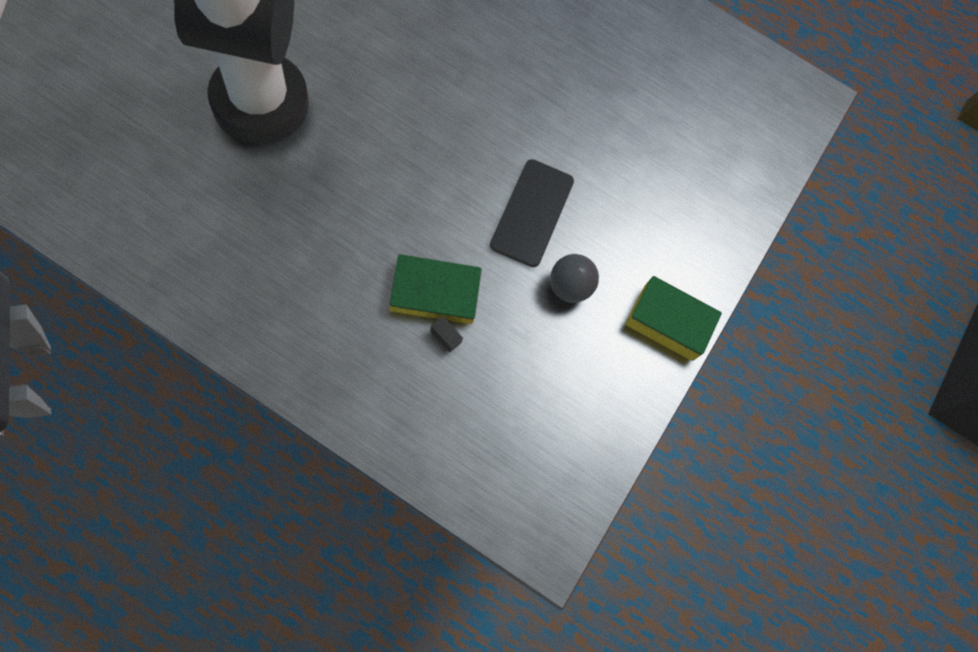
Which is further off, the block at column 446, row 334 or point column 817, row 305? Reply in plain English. The farther one is point column 817, row 305.
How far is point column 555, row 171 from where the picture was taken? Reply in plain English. 1155 millimetres.
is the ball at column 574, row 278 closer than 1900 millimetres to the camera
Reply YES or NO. YES.
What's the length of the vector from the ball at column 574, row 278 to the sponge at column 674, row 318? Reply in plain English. 149 millimetres or so.
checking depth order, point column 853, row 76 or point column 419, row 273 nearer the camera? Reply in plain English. Should be point column 419, row 273.
